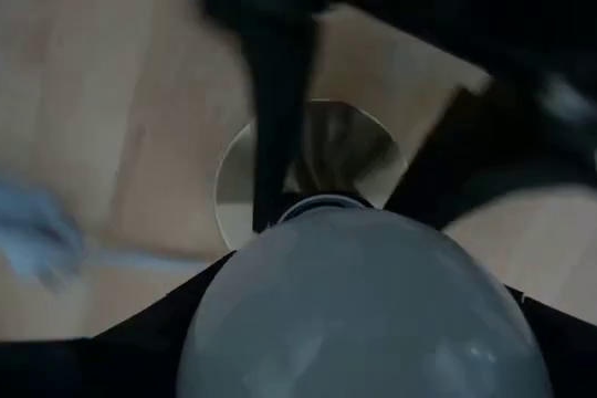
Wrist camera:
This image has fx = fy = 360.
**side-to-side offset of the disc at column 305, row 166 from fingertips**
left 7 mm

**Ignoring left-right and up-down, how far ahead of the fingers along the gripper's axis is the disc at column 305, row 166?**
83 mm

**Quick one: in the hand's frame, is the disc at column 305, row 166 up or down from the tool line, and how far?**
up 7 mm

